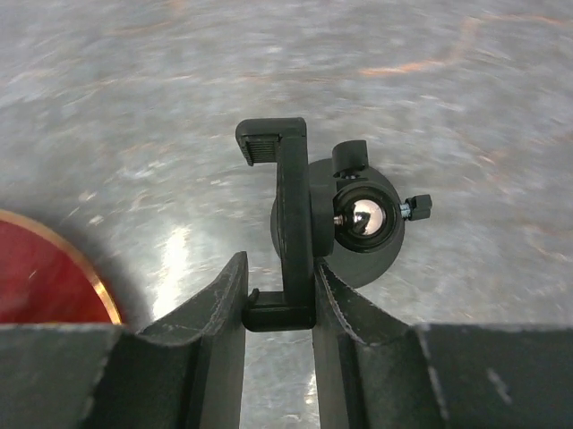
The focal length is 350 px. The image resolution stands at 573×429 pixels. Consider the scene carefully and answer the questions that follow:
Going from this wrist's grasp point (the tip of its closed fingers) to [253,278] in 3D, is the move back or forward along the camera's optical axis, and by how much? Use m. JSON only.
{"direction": "forward", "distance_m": 0.159}

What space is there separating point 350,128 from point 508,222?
15.7 cm

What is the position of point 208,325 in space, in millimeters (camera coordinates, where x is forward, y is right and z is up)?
(79, -17, -25)

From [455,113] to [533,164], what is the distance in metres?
0.079

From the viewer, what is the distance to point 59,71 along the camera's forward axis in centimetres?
33.2

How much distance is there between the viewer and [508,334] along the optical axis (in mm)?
35

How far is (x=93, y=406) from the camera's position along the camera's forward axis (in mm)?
31

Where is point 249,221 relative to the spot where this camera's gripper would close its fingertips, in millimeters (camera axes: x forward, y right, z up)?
(162, -30, 15)

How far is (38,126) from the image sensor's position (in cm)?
33.1

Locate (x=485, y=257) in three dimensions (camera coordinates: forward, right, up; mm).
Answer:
(295, 170, -36)

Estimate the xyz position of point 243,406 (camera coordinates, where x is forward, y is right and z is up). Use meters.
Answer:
(0.304, -0.036, -0.167)

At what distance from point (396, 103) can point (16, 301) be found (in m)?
0.391

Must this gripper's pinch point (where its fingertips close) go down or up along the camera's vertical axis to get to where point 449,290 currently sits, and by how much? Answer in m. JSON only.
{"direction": "down", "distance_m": 0.043}

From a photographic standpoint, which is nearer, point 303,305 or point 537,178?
point 303,305

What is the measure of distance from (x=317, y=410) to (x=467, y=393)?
0.308 meters

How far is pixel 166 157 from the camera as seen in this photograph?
320 millimetres

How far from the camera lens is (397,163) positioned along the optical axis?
11.98 inches

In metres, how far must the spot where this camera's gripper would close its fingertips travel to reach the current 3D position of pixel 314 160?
0.177

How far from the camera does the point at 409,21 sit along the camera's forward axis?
31.0 centimetres

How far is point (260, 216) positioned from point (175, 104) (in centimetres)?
13.1

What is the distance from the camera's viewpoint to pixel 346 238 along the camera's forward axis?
136 millimetres

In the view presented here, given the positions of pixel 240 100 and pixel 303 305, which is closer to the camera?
pixel 303 305

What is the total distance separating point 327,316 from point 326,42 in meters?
0.293

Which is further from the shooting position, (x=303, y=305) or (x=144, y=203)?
(x=144, y=203)

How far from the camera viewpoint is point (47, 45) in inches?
13.16
